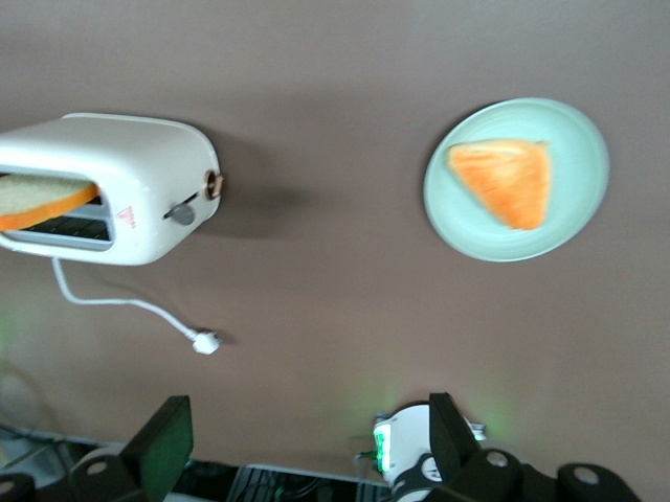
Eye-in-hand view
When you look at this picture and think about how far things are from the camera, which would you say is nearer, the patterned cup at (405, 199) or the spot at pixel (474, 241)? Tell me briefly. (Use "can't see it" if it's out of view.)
can't see it
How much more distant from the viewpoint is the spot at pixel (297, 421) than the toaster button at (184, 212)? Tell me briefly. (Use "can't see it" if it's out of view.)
Depth-wise, the spot at pixel (297, 421) exceeds the toaster button at (184, 212) by 13.0 in.
